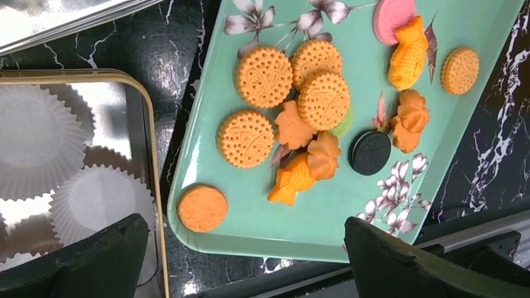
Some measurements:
Query: Depth relative to the camera, the tin @ (157, 190) vs the tray @ (329, 212): closer or farther?
Result: closer
Query: Moving the black cookie @ (370, 152) toward the cookies: is that a move to the left or to the right in this view?
Result: left
Query: To avoid a collision with the pink cookie @ (394, 14), should the gripper sidestep left or right?
Result: left
